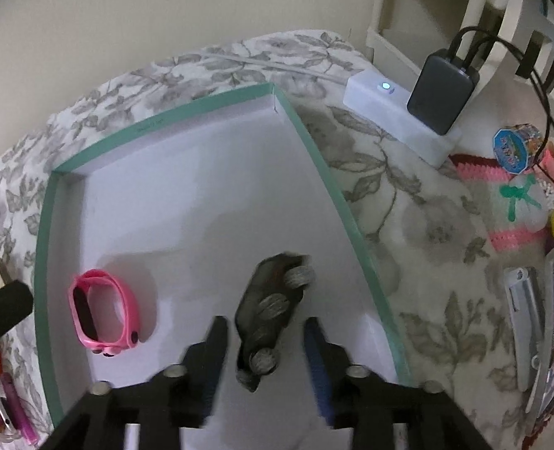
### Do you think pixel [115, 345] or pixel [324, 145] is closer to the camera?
pixel [115, 345]

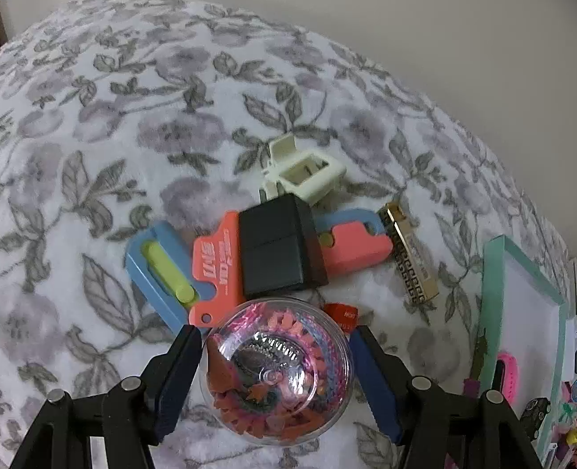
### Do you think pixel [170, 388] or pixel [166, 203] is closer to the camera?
pixel [170, 388]

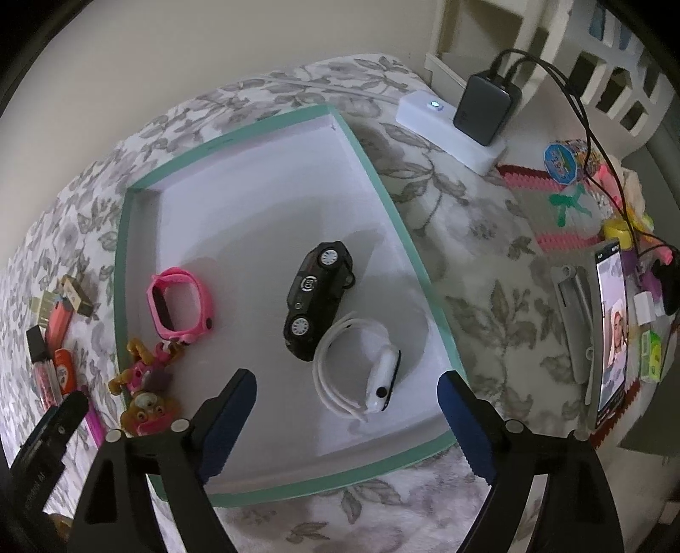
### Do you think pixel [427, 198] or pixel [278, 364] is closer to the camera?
pixel [278, 364]

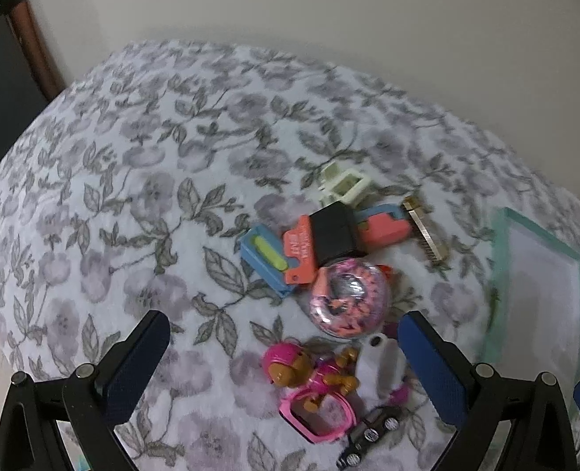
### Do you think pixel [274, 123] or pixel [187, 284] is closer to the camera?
pixel [187, 284]

